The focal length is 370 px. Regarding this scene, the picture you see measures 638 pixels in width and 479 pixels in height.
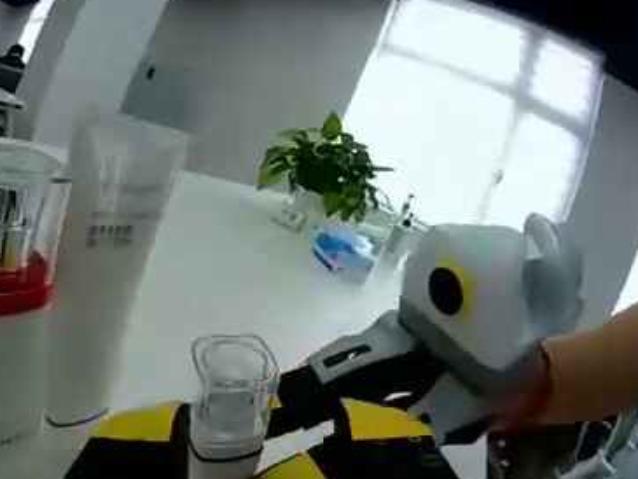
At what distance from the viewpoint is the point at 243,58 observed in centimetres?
280.8

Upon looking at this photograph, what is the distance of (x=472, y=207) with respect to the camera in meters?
2.269

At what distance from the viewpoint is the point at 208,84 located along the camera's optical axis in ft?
9.579

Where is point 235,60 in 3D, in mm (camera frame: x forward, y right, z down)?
(2837, -671, -1535)

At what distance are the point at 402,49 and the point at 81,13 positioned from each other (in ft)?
7.630

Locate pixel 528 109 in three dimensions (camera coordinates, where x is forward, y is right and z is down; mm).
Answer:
(2112, 1460, -853)

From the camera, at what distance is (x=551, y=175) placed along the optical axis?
2.086 meters

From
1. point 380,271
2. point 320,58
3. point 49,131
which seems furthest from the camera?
point 320,58

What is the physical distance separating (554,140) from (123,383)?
2.652m

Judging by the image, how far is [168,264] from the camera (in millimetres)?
466

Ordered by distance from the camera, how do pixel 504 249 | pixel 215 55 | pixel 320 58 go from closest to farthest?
pixel 504 249 → pixel 320 58 → pixel 215 55

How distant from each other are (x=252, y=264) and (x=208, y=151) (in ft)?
8.312

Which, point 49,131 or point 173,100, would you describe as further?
point 173,100

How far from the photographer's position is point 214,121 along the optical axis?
9.487ft

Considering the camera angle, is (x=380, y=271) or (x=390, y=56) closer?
(x=380, y=271)

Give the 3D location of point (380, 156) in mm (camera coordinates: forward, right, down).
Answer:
(2468, 428, -560)

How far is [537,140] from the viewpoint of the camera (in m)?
2.106

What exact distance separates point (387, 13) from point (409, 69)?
1.672 ft

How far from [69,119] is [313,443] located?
9.258 ft

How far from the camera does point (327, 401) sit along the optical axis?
0.180m

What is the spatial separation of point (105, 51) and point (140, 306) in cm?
270.8

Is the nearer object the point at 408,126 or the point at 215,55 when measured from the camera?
the point at 408,126

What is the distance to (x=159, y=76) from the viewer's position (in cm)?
311.2
